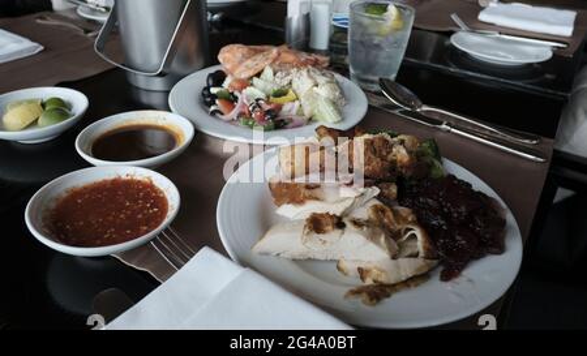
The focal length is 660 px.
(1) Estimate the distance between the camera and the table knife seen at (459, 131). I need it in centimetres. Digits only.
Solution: 72.2
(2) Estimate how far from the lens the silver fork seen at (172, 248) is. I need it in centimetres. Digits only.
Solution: 53.8
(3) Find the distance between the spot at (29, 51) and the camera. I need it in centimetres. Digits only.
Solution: 90.5
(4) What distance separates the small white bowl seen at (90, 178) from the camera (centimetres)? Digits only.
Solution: 58.8
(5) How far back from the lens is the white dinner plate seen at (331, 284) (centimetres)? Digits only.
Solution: 49.4
